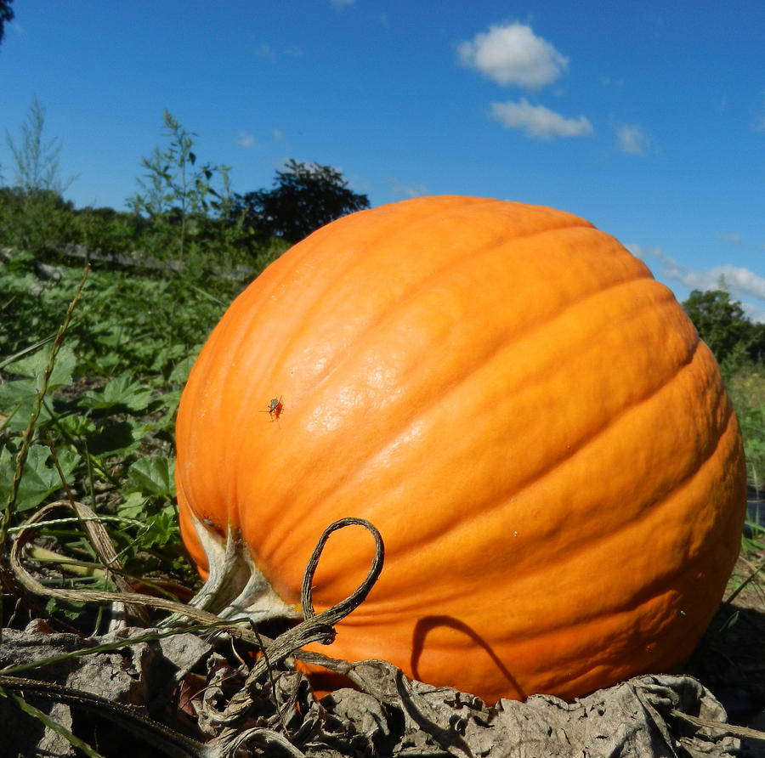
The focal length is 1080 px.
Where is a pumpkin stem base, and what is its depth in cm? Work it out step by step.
Pixel: (236, 581)
Edge pixels: (190, 515), (269, 619)
Span in the image = sqrt((269 - 190)**2 + (619 - 515)**2) = 131 px
Actual span ~ 8.6 cm
Distance = focal length * actual span / span in the image = 1080 * 8.6 / 131 = 70.9 cm
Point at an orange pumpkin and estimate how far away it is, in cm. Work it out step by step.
Pixel: (466, 447)
Edge pixels: (194, 366), (738, 536)
Span in the image = sqrt((738 - 194)**2 + (536 - 366)**2) = 570 px
Actual span ~ 36.4 cm
Distance = focal length * actual span / span in the image = 1080 * 36.4 / 570 = 69.0 cm
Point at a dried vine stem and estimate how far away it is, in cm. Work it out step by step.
Pixel: (104, 594)
Edge pixels: (12, 548), (257, 643)
Span in the image = sqrt((257 - 12)**2 + (643 - 548)**2) = 263 px
Actual span ~ 15.9 cm
Distance = focal length * actual span / span in the image = 1080 * 15.9 / 263 = 65.3 cm
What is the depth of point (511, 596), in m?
0.663
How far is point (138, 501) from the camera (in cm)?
85.9
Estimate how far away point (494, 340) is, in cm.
68.6
